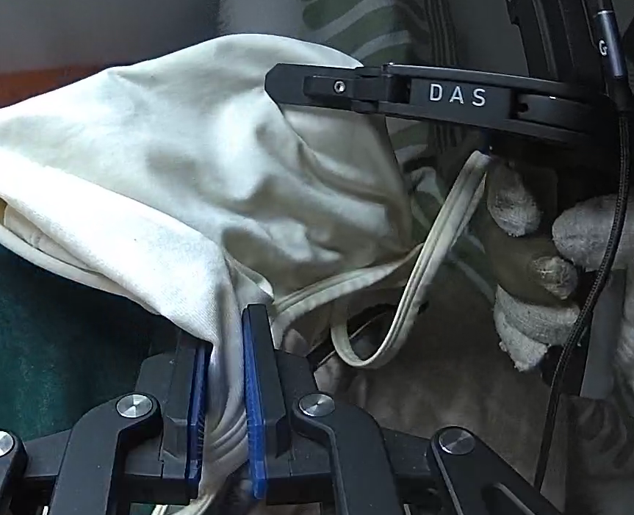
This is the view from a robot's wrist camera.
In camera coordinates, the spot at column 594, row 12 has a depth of 12.3 cm.
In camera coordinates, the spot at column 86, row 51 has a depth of 39.1 cm.
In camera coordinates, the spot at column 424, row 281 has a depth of 17.6 cm.
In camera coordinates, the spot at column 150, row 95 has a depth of 13.7 cm.
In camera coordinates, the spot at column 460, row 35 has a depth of 98.6 cm.
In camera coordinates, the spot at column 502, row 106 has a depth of 12.5 cm.
